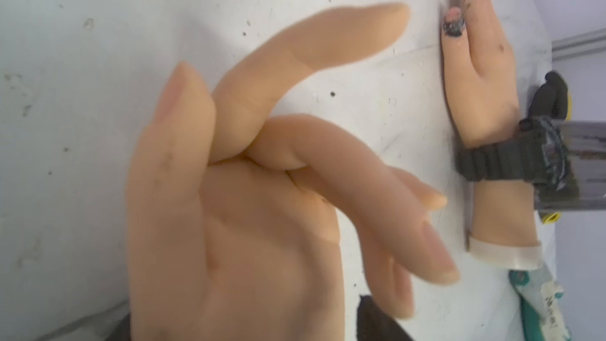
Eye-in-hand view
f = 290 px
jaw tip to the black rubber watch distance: 23.8 cm
